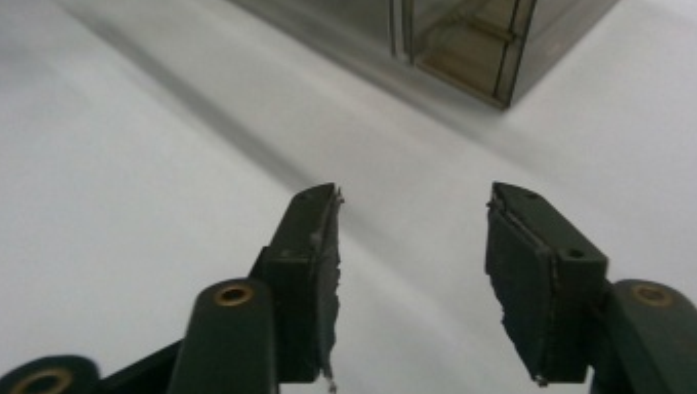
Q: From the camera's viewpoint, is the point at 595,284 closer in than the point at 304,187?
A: Yes.
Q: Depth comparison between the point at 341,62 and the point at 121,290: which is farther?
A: point at 341,62
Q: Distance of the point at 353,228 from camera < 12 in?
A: Yes.
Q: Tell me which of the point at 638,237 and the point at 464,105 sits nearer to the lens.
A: point at 638,237
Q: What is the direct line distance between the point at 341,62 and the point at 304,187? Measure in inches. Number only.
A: 3.2
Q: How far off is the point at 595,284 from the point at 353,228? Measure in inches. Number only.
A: 4.4
